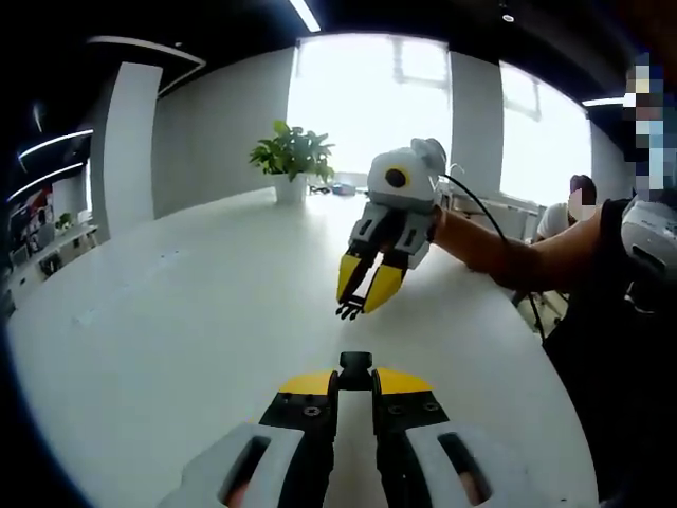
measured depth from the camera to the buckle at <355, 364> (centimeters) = 12.8
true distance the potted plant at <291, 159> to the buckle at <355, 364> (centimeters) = 83.0
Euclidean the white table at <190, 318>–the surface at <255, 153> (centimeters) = 86.7
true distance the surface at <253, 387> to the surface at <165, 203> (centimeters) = 365.2
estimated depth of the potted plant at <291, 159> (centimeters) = 77.2
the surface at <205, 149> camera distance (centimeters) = 209.0
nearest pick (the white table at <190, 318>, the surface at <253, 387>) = surface at <253, 387>
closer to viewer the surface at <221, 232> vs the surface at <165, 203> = surface at <221, 232>
